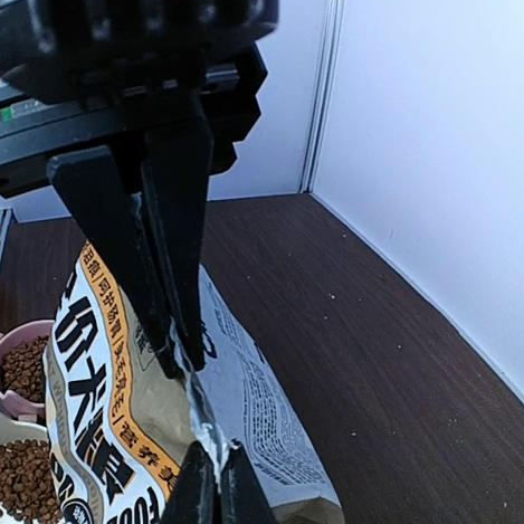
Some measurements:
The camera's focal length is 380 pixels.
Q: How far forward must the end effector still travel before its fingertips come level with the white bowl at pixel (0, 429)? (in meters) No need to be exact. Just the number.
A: 0.15
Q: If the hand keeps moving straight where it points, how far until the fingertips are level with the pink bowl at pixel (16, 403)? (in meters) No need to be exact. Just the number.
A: 0.17
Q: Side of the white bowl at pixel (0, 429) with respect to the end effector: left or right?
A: left
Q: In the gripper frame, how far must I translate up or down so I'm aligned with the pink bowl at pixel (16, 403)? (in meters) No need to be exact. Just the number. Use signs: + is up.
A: -0.18
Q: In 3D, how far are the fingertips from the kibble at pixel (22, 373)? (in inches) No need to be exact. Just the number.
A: 14
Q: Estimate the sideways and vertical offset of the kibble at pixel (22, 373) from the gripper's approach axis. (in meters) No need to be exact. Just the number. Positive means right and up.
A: (-0.21, -0.18)
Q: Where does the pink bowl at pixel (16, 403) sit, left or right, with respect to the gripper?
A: left
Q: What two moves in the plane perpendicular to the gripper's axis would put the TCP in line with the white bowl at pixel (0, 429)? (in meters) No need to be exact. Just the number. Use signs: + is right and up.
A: (-0.21, -0.19)
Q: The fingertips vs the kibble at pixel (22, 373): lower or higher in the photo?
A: lower
